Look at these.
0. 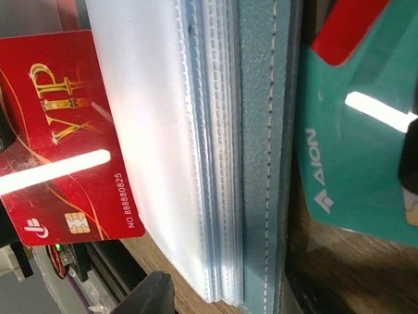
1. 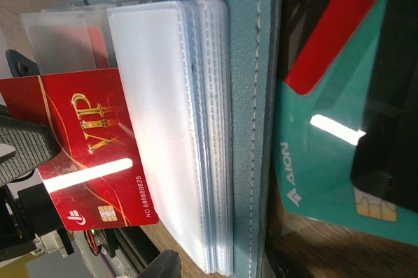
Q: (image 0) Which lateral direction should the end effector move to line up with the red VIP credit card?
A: left
